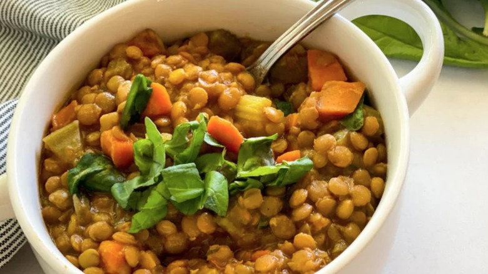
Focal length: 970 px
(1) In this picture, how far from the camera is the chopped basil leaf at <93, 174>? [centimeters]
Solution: 28.5 centimetres
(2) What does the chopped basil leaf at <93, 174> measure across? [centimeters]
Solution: 1.1 centimetres
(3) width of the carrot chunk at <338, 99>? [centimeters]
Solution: 1.2 centimetres
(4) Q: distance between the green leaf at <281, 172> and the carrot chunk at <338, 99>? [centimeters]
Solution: 3.6 centimetres
